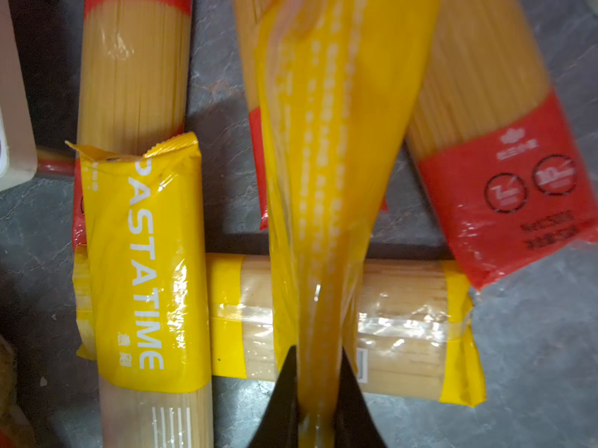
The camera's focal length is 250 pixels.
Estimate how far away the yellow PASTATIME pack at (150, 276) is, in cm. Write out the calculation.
Physical size: about 14.1 cm
Endpoints: (138, 156), (163, 392)
Size in the image = sqrt((163 - 138)^2 + (392 - 156)^2) = 237 px
Depth = focal length * physical size / size in the image = 250 * 14.1 / 237 = 14.9 cm
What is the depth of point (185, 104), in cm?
20.6
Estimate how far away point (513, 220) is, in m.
0.14
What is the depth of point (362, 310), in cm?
15.7
